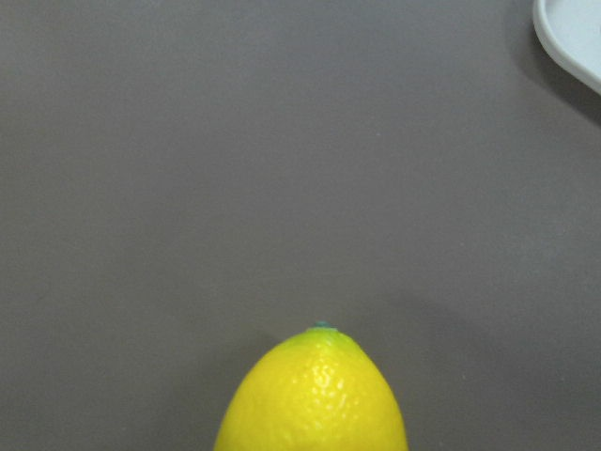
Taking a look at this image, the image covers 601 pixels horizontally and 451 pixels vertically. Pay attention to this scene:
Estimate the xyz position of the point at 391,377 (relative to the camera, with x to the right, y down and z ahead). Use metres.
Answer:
(0.038, 0.063, 0.184)

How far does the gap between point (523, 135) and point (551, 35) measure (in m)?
0.050

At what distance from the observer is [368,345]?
0.186 meters

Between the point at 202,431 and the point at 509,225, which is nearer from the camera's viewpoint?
the point at 202,431

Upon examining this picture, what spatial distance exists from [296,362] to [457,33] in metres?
0.181

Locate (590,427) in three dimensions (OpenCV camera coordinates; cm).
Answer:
(12.2, 8.4, 18.3)

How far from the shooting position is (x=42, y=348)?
18.0cm

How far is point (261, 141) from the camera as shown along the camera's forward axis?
0.668ft

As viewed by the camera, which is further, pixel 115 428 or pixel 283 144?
pixel 283 144

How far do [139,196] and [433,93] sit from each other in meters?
0.147

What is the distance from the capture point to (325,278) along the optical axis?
192 mm

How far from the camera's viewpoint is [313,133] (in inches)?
8.09

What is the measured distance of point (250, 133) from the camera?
204 mm

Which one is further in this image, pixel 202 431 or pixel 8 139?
pixel 8 139

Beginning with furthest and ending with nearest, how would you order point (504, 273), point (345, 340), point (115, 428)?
point (504, 273)
point (115, 428)
point (345, 340)

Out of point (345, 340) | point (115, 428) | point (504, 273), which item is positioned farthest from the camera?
point (504, 273)

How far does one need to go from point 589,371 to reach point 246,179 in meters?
0.172

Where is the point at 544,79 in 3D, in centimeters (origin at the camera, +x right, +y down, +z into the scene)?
(12.1, -7.4, 21.7)

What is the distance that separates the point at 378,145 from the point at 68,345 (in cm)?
16.1

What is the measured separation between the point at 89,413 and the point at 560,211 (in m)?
0.223

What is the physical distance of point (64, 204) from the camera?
193 millimetres

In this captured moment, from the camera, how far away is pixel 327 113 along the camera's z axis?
208 millimetres

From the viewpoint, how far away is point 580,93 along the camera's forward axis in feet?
0.707
